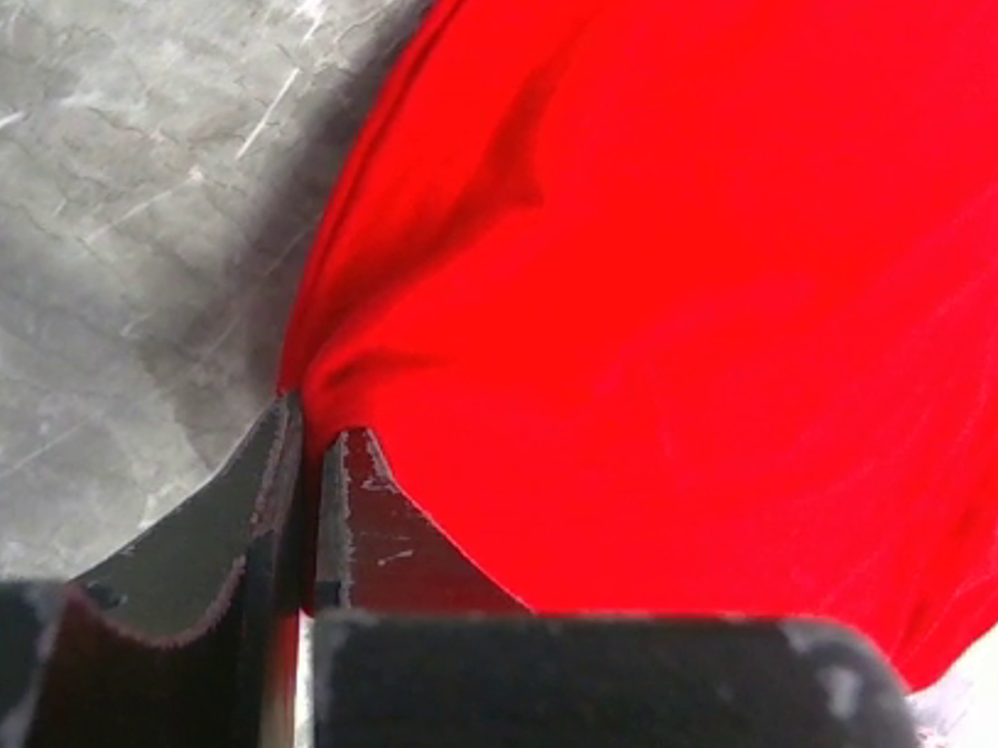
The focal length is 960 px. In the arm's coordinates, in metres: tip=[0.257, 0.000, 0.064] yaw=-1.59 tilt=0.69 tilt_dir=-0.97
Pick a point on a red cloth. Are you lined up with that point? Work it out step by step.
Red cloth: pixel (724, 290)
Going straight down, the gripper lands at: (173, 285)
Error right in the picture ≈ 0.167 m
Error up in the picture ≈ -0.044 m
Picture right, in the arm's axes = (cos(yaw), sin(yaw)) = (cos(-1.59), sin(-1.59)) = (-0.019, -1.000)
Picture up, in the arm's axes = (-sin(yaw), cos(yaw)) = (1.000, -0.019)
Move = error right × picture right + error up × picture up = 0.167 × (-0.019, -1.000) + (-0.044) × (1.000, -0.019) = (-0.047, -0.166) m
Goal = tip + move = (0.257, 0.000) + (-0.047, -0.166) = (0.210, -0.166) m
Length of the move = √((-0.047)² + (-0.166)²) = 0.173 m
Lined up (within 0.02 m)? 0.173 ≥ 0.02, so no
